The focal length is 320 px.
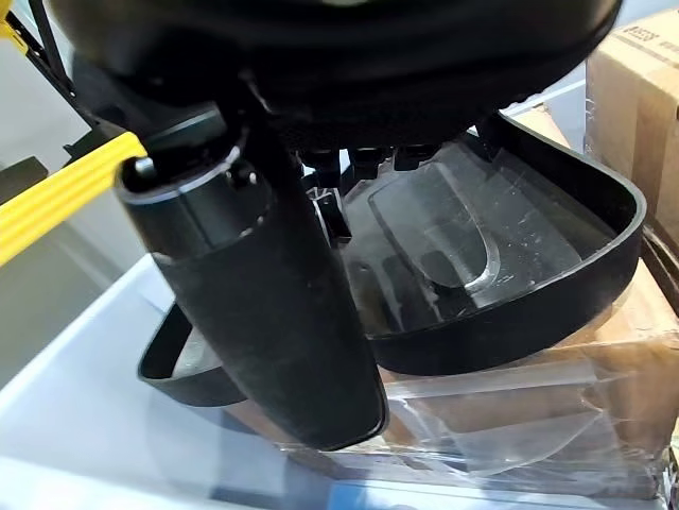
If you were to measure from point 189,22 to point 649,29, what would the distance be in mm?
333

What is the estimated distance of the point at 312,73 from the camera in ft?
0.160

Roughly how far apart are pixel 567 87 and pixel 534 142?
0.146 metres

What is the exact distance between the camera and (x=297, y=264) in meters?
0.067

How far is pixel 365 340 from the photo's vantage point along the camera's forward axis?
0.296ft

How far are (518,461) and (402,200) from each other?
0.191 m

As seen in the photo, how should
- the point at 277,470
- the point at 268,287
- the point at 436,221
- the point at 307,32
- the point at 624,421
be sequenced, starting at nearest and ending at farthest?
the point at 307,32, the point at 268,287, the point at 624,421, the point at 436,221, the point at 277,470

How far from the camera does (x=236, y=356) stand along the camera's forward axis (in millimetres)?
73

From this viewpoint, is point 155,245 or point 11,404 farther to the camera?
point 11,404

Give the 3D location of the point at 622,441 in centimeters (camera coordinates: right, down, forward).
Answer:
(14.1, 8.9, 15.9)

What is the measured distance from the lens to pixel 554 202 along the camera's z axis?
18.0 cm

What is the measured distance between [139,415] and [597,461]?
0.299 meters

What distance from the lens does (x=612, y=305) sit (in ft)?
0.460

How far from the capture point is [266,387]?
0.257 feet

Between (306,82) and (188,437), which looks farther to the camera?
(188,437)

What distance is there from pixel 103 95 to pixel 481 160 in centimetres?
24.6

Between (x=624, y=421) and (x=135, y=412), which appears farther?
(x=135, y=412)

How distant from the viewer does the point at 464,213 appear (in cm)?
21.4

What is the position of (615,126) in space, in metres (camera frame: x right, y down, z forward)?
(0.190, -0.094, 0.222)

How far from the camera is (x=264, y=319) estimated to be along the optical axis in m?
0.067

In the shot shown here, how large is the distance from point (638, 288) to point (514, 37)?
0.152 metres

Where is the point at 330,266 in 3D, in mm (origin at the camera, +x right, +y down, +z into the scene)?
(-2, 0, 76)

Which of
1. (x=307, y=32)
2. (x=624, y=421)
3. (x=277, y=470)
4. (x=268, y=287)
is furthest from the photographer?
(x=277, y=470)
